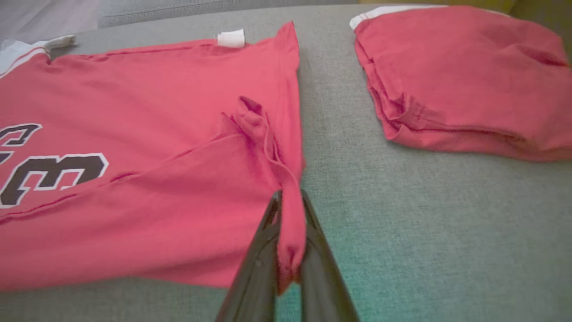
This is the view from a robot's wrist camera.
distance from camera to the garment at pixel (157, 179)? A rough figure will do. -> Roughly 13cm.
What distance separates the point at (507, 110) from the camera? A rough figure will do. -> Roughly 15cm.
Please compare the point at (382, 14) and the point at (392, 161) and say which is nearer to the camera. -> The point at (392, 161).
